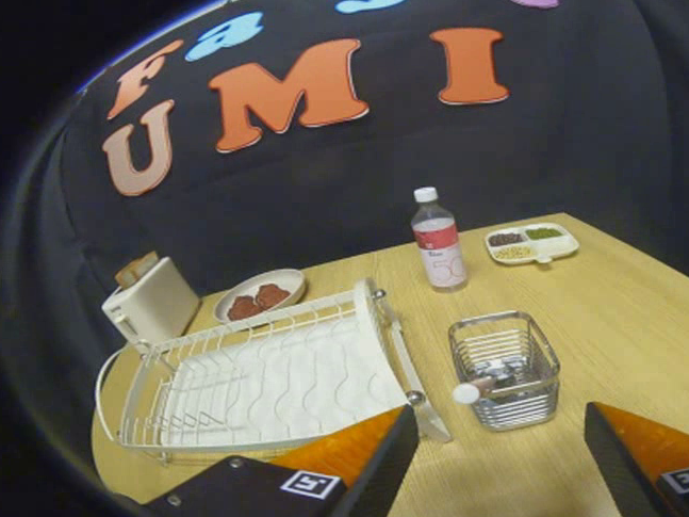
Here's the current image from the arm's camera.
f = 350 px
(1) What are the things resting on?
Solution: They are on a light wood-grained table.
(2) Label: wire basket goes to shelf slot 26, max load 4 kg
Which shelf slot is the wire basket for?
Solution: Shelf slot 26
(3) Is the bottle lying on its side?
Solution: No, the bottle is standing upright.
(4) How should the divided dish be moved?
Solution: Keep it level and lift it gently so the contents of its sections don't spill or mix.
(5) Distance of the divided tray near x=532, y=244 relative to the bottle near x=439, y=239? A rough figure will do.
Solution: 0.21 m
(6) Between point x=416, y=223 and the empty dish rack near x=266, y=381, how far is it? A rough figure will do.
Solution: 0.33 m
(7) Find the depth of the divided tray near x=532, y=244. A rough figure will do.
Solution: 0.55 m
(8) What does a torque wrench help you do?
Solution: It helps you tighten a bolt or nut to a set torque.
